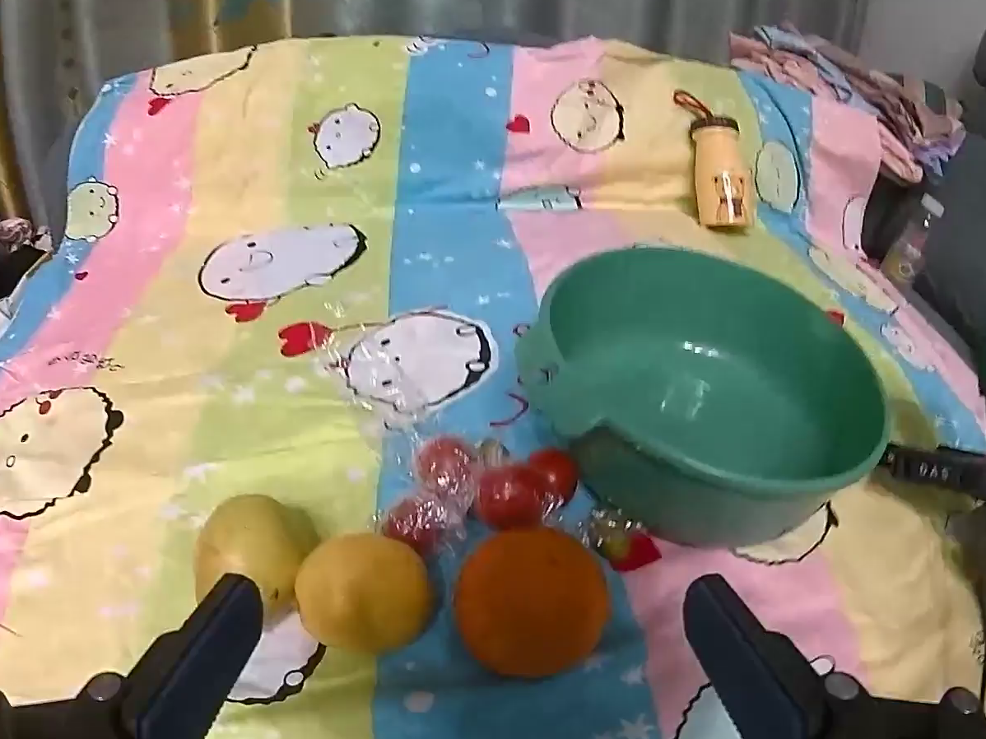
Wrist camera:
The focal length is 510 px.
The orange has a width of 62 millimetres.
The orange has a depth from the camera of 184 millimetres.
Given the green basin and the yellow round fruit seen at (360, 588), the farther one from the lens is the green basin.
